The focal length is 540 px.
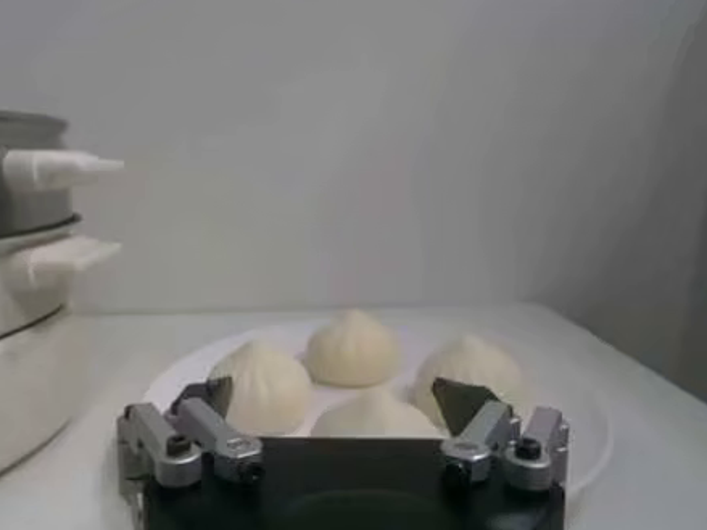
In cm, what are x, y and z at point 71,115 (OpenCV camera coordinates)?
(-31.1, -16.5, 56.2)

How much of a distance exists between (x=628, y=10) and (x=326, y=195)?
39.3 centimetres

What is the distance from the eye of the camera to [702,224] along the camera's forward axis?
0.690 m

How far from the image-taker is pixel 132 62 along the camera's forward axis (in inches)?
21.90

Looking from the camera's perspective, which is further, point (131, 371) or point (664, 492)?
point (131, 371)

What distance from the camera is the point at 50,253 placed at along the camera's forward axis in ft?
1.042

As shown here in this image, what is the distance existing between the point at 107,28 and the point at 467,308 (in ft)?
1.679

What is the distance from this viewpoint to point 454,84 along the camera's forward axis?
0.614m

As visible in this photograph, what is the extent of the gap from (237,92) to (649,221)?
0.518 m

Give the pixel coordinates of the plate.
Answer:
(322, 395)

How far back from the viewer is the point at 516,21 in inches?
23.87

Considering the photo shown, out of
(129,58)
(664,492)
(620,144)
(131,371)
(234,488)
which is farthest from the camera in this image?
(620,144)

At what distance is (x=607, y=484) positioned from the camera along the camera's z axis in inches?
12.71

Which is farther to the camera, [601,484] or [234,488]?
[601,484]

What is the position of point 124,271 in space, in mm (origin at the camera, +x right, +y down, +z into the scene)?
(-271, 8, 610)

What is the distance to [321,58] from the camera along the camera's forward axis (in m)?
0.587

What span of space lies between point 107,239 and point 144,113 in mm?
150

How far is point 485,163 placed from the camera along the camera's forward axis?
64.2 cm
